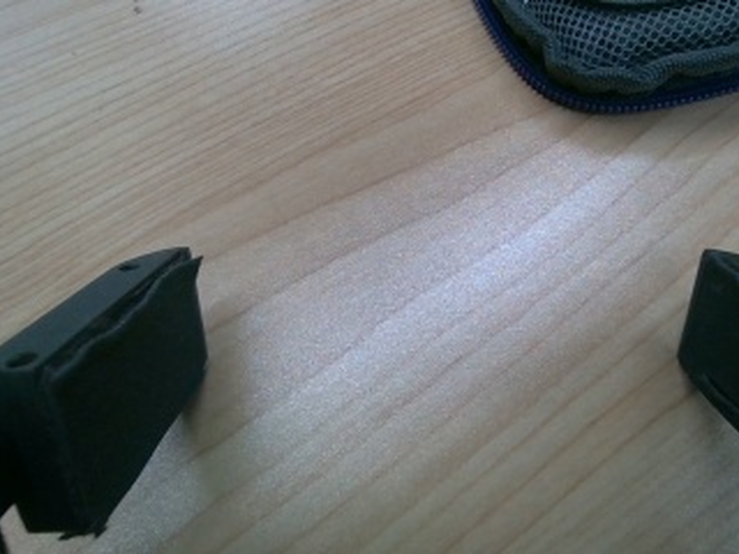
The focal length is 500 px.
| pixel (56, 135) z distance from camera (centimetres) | 12.4 |
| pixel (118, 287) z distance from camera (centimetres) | 7.3 |
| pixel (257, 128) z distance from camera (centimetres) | 12.2 |
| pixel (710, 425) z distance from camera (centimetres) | 8.8 |
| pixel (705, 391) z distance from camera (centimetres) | 8.3 |
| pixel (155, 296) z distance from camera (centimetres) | 7.5 |
